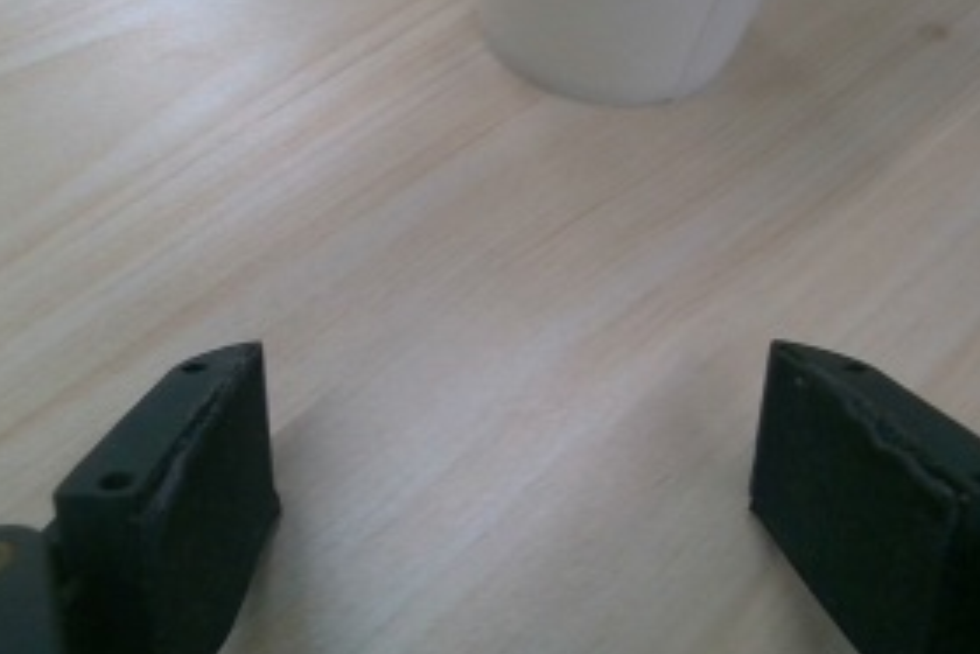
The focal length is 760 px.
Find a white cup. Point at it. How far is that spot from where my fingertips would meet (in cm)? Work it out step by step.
Where the fingertips would meet: pixel (510, 390), depth ≈ 11.2 cm
White cup: pixel (628, 5), depth ≈ 12.4 cm
Ahead = object depth - fingertip depth = 12.4 - 11.2 = 1.2 cm
Right of the fingertips ≈ 2.1 cm
Down from the fingertips ≈ -6.2 cm
Total distance = √(ahead² + right² + down²) = √(1.2² + 2.1² + (-6.2)²) = 6.7 cm
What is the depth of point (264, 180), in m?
0.137
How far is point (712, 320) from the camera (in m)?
0.120
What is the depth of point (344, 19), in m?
0.161
